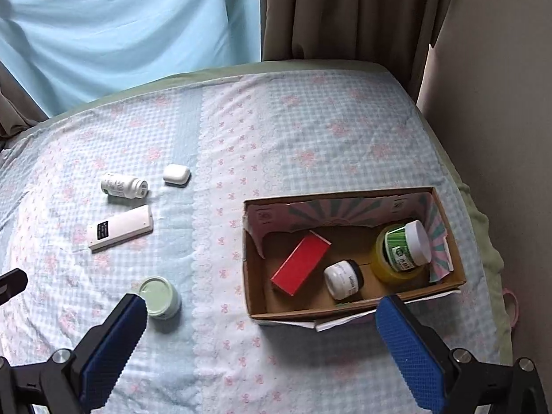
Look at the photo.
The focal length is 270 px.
Q: To get the small white jar located at column 344, row 280 over to the cardboard box located at column 255, row 294, would it have to go right or left in the image?
A: Left.
Q: To place the green-labelled tub located at column 406, row 254 at the red carton located at column 300, row 265, which direction across the image would it travel, left or right?
A: Left.
Q: So the gripper opens to 0.07 m. Is the red carton located at column 300, row 265 too wide for it? Yes or no?
A: No.
